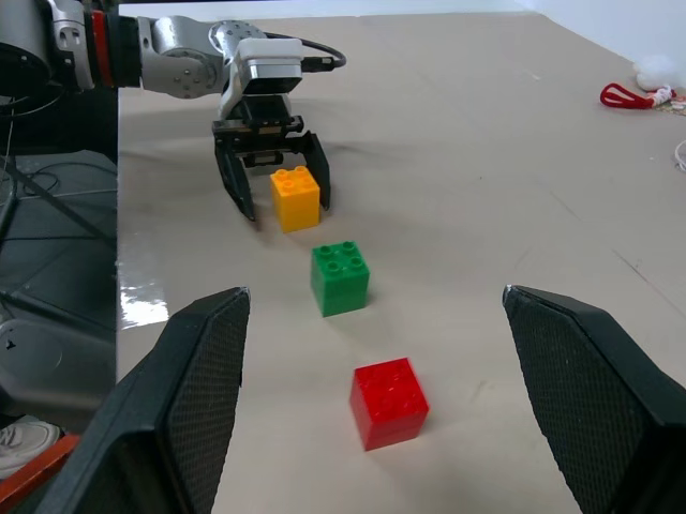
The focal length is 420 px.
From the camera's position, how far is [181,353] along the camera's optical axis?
0.068 m

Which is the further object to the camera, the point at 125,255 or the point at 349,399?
the point at 125,255

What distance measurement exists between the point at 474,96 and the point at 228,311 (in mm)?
531

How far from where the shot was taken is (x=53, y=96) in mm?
327

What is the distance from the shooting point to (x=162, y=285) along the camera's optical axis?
287 millimetres

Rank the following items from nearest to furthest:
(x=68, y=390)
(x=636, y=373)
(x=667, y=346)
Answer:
(x=636, y=373), (x=667, y=346), (x=68, y=390)

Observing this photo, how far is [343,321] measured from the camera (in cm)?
27.6

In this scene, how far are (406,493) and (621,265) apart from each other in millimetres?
252

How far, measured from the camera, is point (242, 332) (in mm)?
100

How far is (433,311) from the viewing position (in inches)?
11.25

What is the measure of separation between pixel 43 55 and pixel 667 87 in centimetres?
72.6

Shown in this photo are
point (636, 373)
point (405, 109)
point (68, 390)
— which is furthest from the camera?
point (405, 109)

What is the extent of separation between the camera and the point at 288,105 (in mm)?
343

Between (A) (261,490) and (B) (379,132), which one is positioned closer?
(A) (261,490)

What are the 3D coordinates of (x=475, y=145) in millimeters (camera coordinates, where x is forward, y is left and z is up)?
(448, -145, 118)

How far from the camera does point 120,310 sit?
27.0 cm

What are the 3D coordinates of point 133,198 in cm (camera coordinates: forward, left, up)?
(35.0, 17.0, 4.8)

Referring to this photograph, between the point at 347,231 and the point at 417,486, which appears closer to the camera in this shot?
the point at 417,486

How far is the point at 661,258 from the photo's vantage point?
339mm

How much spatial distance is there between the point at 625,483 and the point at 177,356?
70 mm

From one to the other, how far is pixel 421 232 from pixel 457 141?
0.160 m

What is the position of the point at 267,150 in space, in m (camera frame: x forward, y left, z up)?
(0.354, 0.059, 0.088)

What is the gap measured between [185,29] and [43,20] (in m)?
0.097
